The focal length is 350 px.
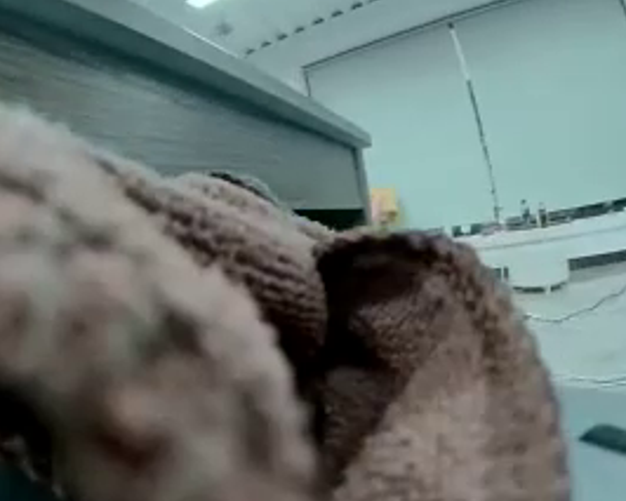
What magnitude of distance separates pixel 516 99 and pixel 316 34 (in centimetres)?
226.6

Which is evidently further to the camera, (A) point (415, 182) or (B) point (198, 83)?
(A) point (415, 182)

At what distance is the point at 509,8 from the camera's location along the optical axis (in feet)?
9.616

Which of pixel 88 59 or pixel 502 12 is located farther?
pixel 502 12

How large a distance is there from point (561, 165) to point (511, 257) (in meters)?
0.957

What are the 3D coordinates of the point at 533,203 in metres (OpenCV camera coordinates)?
(2.035, -0.352, 3.169)

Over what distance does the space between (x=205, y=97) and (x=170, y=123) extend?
0.086 ft

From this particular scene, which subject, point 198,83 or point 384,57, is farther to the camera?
point 384,57

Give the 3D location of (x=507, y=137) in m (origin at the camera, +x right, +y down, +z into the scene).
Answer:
(1.873, -0.979, 3.193)

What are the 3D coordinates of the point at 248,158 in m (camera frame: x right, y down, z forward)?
(-0.030, -0.043, 0.162)

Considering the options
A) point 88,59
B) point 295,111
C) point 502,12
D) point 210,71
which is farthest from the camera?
point 502,12

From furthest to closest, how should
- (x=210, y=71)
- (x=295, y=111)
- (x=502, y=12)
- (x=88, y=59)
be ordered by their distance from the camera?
(x=502, y=12), (x=295, y=111), (x=210, y=71), (x=88, y=59)

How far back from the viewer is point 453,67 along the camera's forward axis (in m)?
3.280

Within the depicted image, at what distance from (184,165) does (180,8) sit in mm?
3628

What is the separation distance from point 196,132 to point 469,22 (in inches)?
160.33

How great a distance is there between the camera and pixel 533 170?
10.296 ft

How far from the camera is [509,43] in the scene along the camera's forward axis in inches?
118.77

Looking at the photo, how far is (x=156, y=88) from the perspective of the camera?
0.360ft

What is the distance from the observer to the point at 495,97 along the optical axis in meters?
3.173

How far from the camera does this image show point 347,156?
286 millimetres

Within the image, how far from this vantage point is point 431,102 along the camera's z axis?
3.430 metres

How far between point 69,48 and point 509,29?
409.9cm

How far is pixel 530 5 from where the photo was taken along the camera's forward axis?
284.3 centimetres
